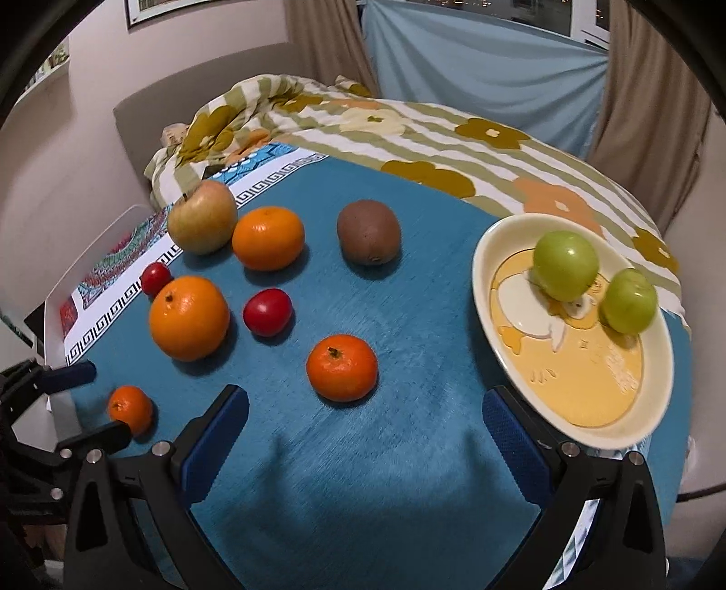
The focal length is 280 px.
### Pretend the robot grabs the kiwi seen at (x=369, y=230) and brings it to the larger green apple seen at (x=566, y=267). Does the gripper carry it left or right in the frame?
right

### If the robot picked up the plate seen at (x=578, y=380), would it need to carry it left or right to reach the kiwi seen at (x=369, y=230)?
left

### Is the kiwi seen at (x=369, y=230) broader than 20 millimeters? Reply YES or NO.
YES

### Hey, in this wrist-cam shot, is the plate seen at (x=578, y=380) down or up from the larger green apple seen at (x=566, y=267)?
down

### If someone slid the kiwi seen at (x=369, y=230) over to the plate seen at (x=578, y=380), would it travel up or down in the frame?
down

